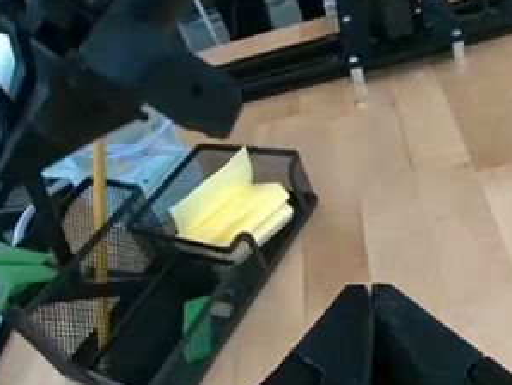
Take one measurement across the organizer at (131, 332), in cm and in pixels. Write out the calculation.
Real size ≈ 14.3 cm
Edge pixels: (78, 196), (245, 307)
Size in the image = sqrt((245 - 78)^2 + (307 - 196)^2) = 201 px
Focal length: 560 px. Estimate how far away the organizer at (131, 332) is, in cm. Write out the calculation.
Distance = focal length * real size / size in the image = 560 * 14.3 / 201 = 39.8 cm
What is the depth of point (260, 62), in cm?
64.5
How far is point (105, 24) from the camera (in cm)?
22.7
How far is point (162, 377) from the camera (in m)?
0.326
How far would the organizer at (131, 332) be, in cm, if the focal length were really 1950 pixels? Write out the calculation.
Distance = focal length * real size / size in the image = 1950 * 14.3 / 201 = 138.7 cm
